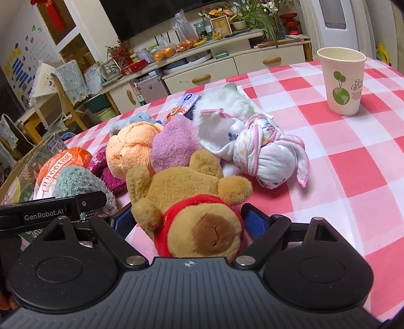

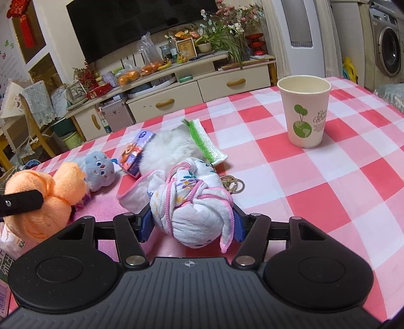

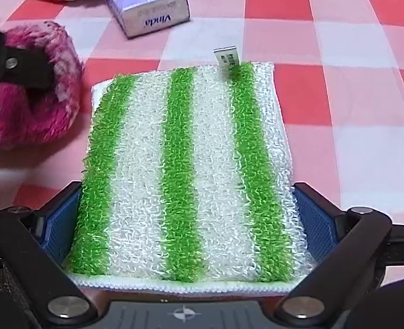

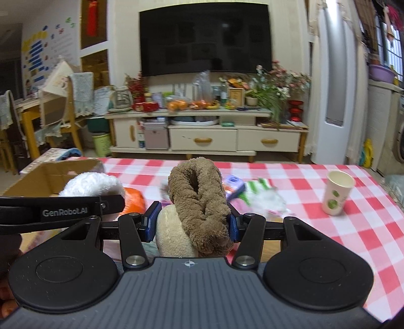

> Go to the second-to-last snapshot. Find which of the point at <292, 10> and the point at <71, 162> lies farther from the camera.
the point at <292, 10>
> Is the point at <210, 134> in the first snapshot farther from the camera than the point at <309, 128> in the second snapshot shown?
no
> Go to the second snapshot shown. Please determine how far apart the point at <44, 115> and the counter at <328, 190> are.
190.6 centimeters
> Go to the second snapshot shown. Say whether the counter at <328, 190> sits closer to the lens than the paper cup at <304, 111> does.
yes
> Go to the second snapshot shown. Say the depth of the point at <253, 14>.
100.2 centimeters
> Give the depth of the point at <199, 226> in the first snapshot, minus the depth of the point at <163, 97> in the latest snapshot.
-145.0 centimeters
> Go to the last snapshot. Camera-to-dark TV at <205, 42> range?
135.8 centimeters
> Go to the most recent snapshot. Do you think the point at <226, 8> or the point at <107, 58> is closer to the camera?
the point at <226, 8>
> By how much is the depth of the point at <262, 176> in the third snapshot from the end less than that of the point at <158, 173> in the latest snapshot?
32.1 centimeters
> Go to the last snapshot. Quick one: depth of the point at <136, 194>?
32.3 centimeters
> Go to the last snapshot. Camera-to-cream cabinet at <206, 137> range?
142.5 centimeters
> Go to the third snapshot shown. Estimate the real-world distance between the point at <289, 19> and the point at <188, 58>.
8.4 centimeters
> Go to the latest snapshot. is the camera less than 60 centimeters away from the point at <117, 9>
no
